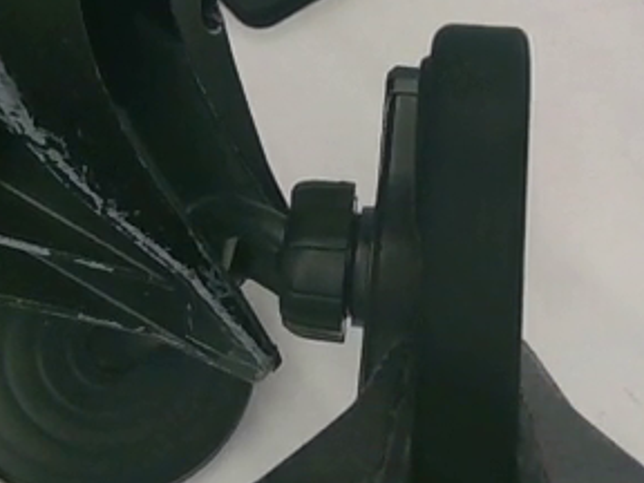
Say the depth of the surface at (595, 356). 14.9 in
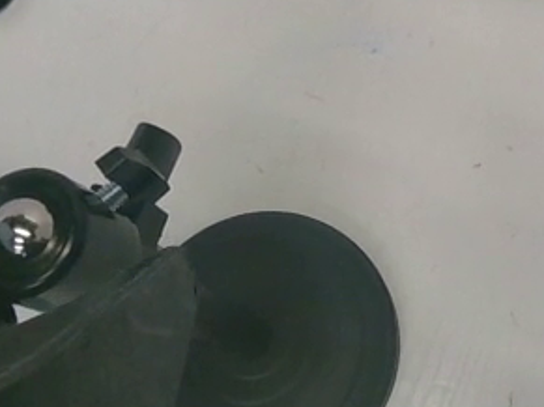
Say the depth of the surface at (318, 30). 14.0 in
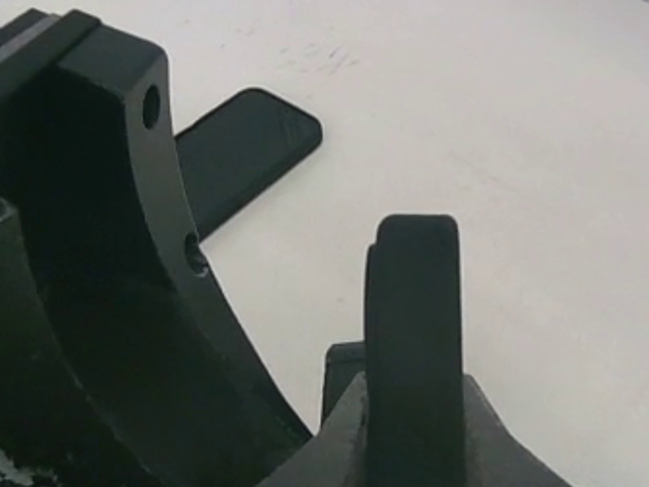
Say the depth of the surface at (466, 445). 4.0 in
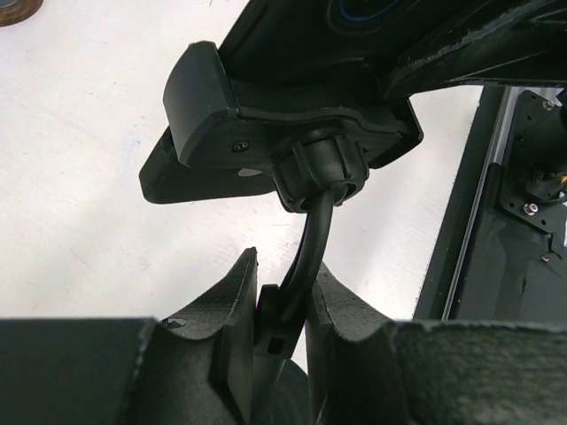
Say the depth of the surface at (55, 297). 10.1 in
